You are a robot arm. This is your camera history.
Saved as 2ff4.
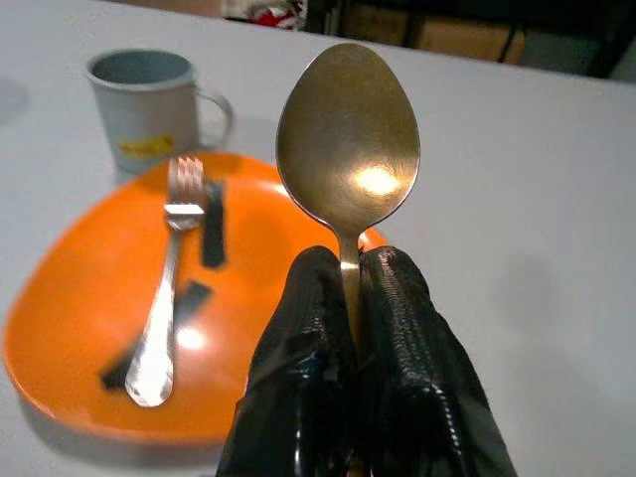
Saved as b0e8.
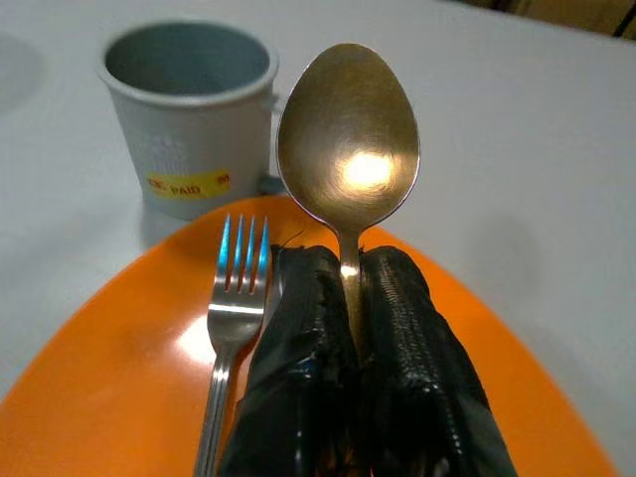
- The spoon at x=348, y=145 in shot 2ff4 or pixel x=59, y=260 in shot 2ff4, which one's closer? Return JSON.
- {"answer": "spoon at x=348, y=145 in shot 2ff4"}
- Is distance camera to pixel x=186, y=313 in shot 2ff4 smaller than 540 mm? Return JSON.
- {"answer": true}
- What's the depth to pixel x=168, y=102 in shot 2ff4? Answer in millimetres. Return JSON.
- {"answer_mm": 301}
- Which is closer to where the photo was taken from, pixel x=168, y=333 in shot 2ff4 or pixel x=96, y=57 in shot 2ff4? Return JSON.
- {"answer": "pixel x=168, y=333 in shot 2ff4"}
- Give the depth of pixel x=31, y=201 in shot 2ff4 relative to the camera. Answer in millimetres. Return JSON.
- {"answer_mm": 301}
